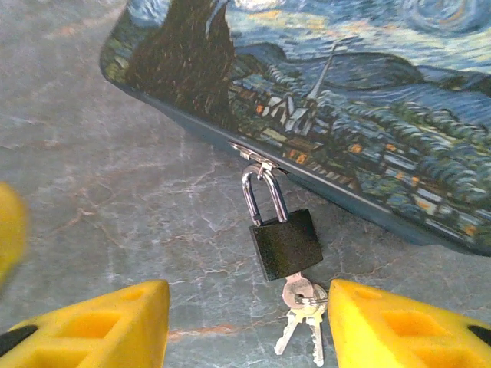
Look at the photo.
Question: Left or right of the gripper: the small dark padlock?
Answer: right

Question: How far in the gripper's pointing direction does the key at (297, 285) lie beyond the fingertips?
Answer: ~46 millimetres

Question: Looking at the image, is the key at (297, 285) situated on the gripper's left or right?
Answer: right

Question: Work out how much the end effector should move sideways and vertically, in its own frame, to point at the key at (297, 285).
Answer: right by 25 millimetres; down by 43 millimetres

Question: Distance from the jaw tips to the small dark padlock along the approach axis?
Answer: ~52 millimetres

